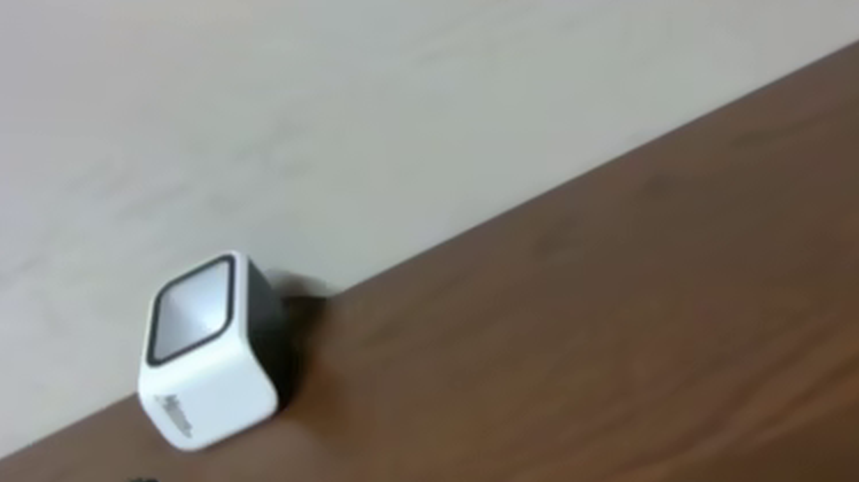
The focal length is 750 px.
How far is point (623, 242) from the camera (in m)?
0.50
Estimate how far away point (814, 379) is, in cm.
33.0
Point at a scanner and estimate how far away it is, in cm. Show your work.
Location: (214, 347)
Edge pixels: (138, 389), (288, 314)
Size in the image = √((288 − 138)² + (389 − 314)²) = 168 px
True size ≈ 11.9 cm
Distance = focal length × true size ÷ size in the image = 750 × 11.9 ÷ 168 = 53.1 cm
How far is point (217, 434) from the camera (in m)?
0.51
